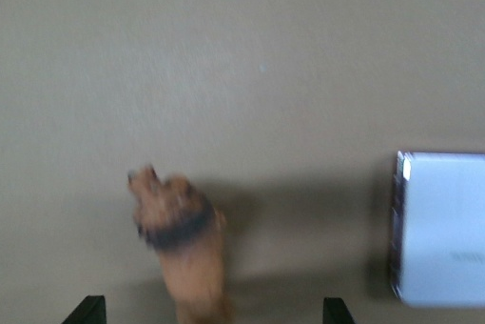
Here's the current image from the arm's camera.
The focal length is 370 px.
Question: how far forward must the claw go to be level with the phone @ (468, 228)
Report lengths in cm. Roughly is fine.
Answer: 5cm

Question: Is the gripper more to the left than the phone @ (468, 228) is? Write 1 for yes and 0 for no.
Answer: 1

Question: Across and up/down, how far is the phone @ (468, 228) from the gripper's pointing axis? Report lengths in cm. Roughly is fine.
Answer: 14cm to the right, 2cm up

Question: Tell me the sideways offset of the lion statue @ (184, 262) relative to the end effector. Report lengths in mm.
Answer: 15mm to the left

